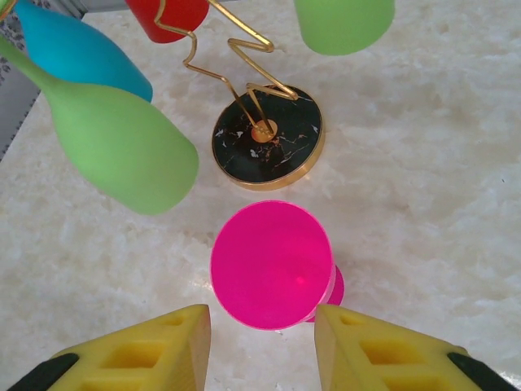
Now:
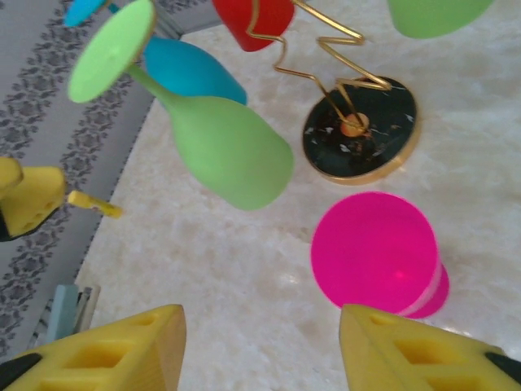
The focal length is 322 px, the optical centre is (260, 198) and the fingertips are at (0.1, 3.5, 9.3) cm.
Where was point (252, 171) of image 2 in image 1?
[152, 173]
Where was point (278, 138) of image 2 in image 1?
[183, 138]
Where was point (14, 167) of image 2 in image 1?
out of view
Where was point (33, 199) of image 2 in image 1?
out of view
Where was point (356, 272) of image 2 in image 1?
[257, 280]
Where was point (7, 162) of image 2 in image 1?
out of view
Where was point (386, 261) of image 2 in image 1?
[287, 268]
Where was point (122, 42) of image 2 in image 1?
out of view
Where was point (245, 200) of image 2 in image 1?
[144, 204]
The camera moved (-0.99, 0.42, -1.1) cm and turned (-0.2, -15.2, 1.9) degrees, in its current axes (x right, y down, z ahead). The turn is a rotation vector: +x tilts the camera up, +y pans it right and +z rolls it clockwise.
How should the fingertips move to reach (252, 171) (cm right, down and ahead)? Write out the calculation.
Match in image 1: (152, 173)
Lens distortion: small, but there's too little parallax to triangulate reliably
Depth by eye: about 26.1 cm
Right of the camera = (x - centre x) * depth / focal length = (252 - 260) * 26.1 / 322 = -0.6 cm
Down from the camera = (y - centre y) * depth / focal length = (171 - 198) * 26.1 / 322 = -2.2 cm
Offset = (right, down, depth) - fingertips = (-0.6, -2.2, 26.1) - (0.1, 3.5, 9.3) = (-0.7, -5.7, 16.8) cm
Between the fingers? no
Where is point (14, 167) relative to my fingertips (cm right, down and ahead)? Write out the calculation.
Match in image 1: out of view, so can't triangulate
Depth by eye: about 20.0 cm
Right of the camera: about -15.6 cm
Down from the camera: about -2.0 cm
Offset = (right, down, depth) - fingertips = (-15.6, -2.0, 20.0) - (0.1, 3.5, 9.3) = (-15.7, -5.5, 10.7) cm
Between the fingers? no
